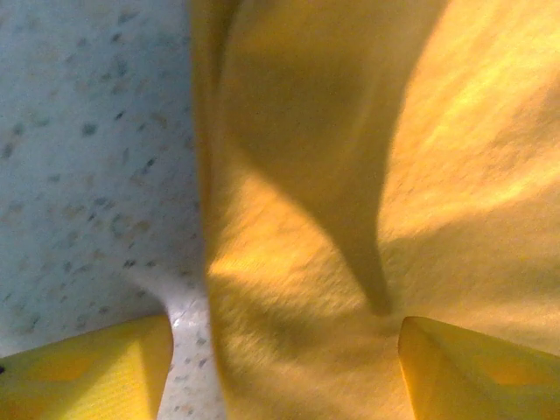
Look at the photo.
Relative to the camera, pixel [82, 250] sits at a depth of 0.081 m.
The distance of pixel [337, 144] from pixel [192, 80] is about 0.037 m.
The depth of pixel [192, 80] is 0.077 m.
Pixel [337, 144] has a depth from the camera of 0.084 m.
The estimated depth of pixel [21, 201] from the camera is 0.074 m.
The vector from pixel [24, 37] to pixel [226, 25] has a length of 0.039 m.
